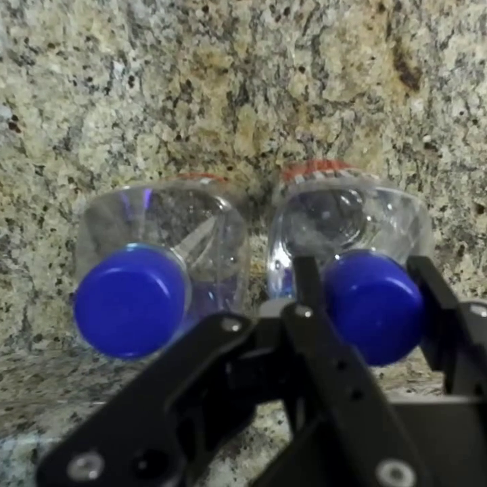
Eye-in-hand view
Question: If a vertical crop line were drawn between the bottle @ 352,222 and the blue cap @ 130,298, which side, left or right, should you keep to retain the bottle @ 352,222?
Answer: Right

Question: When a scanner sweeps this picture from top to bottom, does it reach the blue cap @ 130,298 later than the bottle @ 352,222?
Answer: Yes

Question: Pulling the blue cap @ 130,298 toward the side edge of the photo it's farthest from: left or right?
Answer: Right

